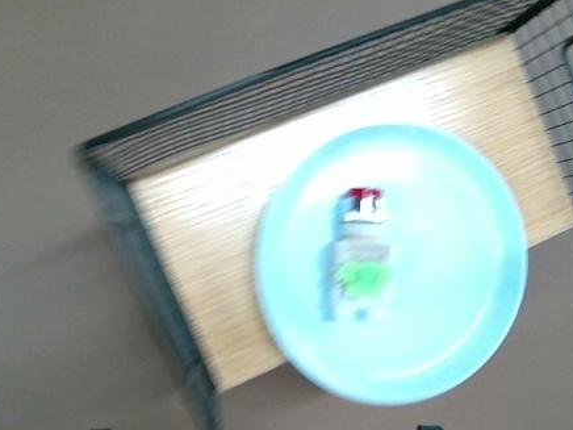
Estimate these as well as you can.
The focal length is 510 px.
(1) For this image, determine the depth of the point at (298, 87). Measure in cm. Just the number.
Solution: 28.6
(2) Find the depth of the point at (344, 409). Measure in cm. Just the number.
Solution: 50.3
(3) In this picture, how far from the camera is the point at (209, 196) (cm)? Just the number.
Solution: 33.3
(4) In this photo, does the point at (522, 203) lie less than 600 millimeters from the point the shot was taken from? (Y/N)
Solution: Y
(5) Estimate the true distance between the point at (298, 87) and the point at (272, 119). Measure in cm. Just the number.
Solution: 5.9
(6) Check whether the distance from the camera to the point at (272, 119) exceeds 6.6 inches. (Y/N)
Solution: Y
